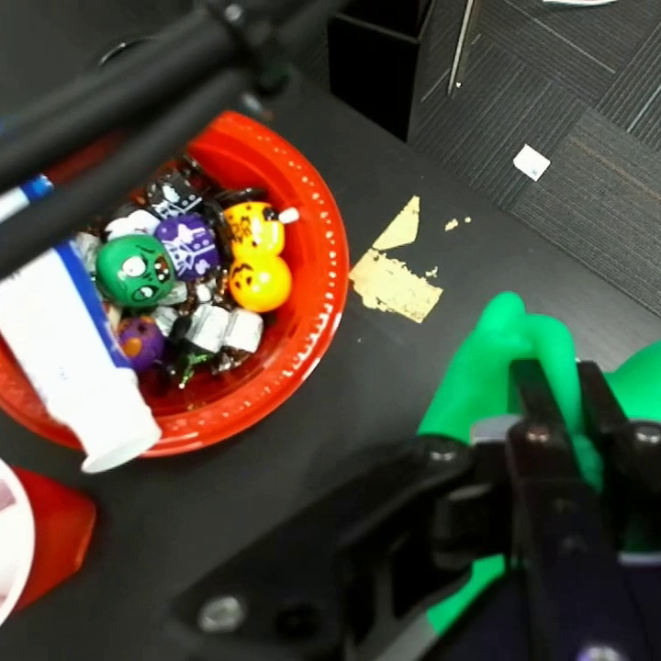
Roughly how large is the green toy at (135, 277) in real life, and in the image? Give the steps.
Actual span ≈ 3.2 cm
Endpoints: (135, 235), (135, 307)
Span in pixels = 307 − 235 = 72 px
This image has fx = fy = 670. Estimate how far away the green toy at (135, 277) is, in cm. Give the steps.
Depth = focal length × actual span ÷ span in pixels = 670 × 3.2 ÷ 72 = 29.8 cm
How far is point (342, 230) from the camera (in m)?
0.325
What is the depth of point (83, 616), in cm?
31.4
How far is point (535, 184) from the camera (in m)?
1.278
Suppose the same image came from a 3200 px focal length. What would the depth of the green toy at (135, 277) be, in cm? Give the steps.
Depth = focal length × actual span ÷ span in pixels = 3200 × 3.2 ÷ 72 = 142.2 cm
